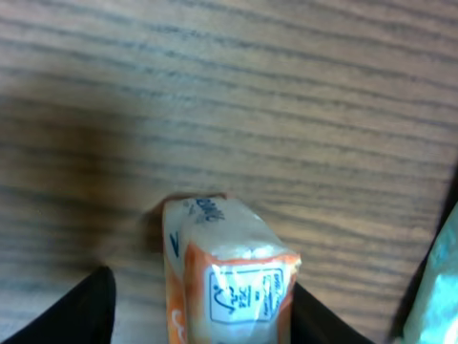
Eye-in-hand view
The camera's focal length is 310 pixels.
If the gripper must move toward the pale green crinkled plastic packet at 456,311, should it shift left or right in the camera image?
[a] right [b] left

a

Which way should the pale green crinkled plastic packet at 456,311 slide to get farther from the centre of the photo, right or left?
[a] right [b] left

a

